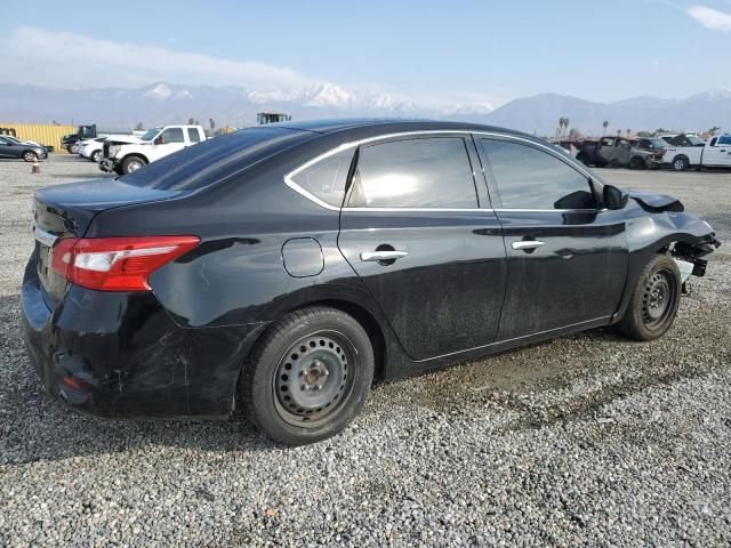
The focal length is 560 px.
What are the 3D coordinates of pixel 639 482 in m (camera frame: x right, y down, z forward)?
(1.27, 0.97, 2.62)

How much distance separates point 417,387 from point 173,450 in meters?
1.47

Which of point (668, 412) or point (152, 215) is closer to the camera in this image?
point (152, 215)

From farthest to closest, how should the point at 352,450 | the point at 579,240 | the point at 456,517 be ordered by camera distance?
the point at 579,240 → the point at 352,450 → the point at 456,517

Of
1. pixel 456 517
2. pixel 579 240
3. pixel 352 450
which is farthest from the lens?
pixel 579 240

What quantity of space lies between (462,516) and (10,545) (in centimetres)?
173

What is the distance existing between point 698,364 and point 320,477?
2951 mm

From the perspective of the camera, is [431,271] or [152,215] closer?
[152,215]

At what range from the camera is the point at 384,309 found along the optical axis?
287cm

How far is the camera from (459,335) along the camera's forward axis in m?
3.20

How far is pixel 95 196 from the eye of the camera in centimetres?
265

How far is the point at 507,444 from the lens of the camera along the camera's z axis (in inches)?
114

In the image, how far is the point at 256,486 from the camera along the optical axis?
2506 millimetres

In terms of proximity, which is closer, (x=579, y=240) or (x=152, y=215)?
(x=152, y=215)

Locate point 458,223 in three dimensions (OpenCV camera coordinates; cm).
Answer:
(51, -28, 311)

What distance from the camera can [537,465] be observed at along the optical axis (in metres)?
2.73

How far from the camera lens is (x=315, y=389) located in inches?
111

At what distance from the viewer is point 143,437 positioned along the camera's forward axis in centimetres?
286

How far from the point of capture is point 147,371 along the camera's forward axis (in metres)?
2.38

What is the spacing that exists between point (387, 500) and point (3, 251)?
632 cm

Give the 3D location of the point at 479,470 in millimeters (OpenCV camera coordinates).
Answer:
(539, 935, 2672)

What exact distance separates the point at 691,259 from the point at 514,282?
2.40 metres

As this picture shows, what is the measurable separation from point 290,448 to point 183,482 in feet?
1.77
